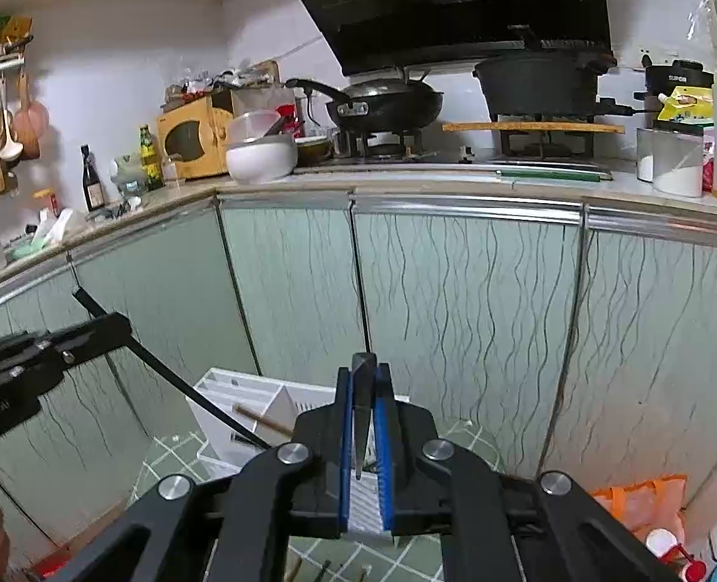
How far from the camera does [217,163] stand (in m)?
1.179

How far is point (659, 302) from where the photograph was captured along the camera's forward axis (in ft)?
1.557

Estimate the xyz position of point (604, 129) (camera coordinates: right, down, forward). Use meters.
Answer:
(0.467, -0.306, 0.564)

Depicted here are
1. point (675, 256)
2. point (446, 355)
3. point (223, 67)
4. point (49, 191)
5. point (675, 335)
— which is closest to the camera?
point (675, 256)

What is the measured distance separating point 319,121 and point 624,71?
3.608 ft

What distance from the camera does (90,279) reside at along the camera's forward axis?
72.2cm

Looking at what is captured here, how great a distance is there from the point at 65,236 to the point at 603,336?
1092 millimetres

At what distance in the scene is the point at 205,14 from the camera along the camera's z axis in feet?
4.320

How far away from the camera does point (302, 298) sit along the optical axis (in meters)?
0.957

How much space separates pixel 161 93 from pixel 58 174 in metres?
0.547

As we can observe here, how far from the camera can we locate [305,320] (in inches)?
38.73

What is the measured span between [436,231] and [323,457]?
24.96 inches

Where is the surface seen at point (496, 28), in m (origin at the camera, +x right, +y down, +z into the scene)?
(0.388, -0.737, 0.830)

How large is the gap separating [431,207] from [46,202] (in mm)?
1201

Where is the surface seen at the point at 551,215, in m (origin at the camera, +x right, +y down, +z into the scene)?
(0.310, -0.121, 0.546)

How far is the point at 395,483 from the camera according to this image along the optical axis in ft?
0.243

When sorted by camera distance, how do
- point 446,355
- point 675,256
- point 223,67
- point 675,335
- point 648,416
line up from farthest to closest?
point 223,67
point 446,355
point 648,416
point 675,335
point 675,256

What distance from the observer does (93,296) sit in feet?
2.412

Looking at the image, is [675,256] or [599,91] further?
[599,91]

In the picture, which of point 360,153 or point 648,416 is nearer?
point 648,416

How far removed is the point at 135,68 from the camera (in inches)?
44.76

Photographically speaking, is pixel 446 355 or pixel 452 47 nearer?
pixel 446 355

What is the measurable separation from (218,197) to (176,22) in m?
1.022
